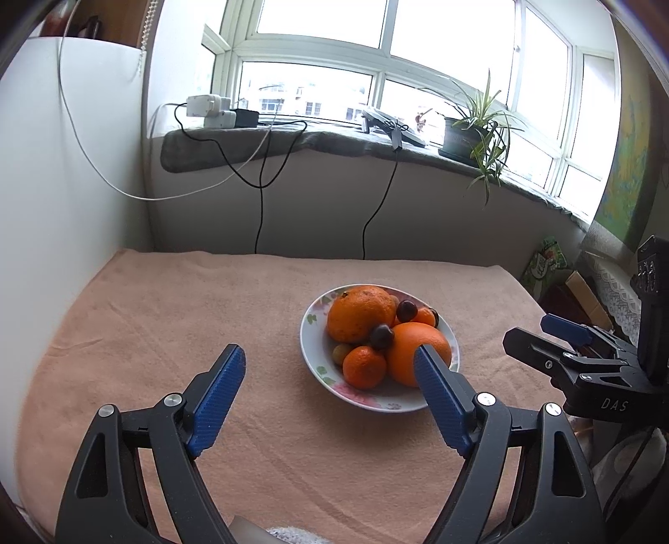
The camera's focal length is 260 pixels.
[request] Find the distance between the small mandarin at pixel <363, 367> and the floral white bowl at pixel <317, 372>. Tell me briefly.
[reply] About 4.2 centimetres apart.
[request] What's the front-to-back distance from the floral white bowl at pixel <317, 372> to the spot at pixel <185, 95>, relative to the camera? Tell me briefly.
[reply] Close to 27.1 centimetres.
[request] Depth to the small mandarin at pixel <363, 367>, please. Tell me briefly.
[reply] It's roughly 21.7 centimetres from the lens.
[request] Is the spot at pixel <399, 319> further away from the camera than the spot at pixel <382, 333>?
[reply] Yes.
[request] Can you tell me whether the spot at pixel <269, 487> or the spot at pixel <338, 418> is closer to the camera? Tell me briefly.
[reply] The spot at pixel <269, 487> is the nearer one.
